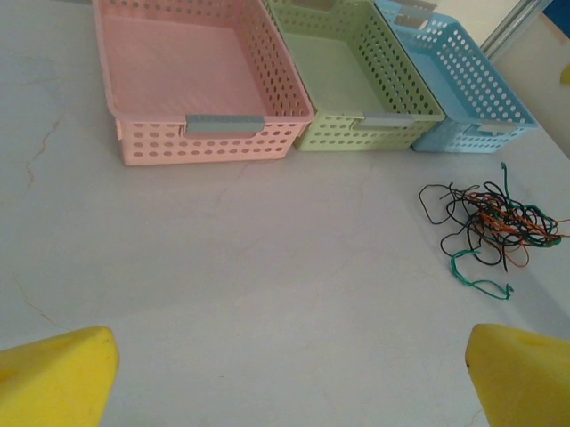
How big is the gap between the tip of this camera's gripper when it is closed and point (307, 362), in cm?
25.8

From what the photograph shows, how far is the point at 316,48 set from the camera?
1.996 feet

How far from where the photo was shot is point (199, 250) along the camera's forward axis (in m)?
0.351

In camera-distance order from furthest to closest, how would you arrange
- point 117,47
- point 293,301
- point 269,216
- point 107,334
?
point 117,47 > point 269,216 > point 293,301 > point 107,334

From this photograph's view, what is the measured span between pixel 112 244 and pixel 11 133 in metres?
0.160

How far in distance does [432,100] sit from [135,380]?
0.492m

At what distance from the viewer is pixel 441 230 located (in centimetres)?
47.9

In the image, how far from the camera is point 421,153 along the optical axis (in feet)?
1.827

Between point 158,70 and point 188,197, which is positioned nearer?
point 188,197

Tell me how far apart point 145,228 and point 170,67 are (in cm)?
24.3

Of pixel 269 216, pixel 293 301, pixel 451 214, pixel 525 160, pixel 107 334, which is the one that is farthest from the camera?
pixel 525 160

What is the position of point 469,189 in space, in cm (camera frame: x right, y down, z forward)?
(28.9, -3.8, 54.6)

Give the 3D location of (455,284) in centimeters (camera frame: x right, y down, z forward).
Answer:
(21.4, 9.0, 43.9)

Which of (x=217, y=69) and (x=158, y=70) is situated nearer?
(x=158, y=70)

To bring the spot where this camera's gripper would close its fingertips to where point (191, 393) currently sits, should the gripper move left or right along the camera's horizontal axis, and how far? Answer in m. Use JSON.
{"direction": "left", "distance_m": 0.078}

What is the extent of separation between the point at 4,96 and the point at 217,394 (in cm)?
37.5

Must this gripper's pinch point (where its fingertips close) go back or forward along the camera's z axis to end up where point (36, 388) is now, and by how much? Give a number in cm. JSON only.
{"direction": "back", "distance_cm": 2.6}

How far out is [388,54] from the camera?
56.9 centimetres

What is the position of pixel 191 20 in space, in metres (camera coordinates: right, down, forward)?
(-0.142, -0.290, 0.521)

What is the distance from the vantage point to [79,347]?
3.15 inches

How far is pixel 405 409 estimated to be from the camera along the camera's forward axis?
1.099 feet

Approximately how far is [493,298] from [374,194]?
203 millimetres

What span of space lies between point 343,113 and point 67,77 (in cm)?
32.8

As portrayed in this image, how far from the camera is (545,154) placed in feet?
2.272

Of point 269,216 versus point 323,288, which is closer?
point 323,288

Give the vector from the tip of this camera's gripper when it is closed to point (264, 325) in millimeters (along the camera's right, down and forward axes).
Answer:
(-21, 72, 240)

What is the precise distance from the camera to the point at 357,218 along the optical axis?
44.1 cm
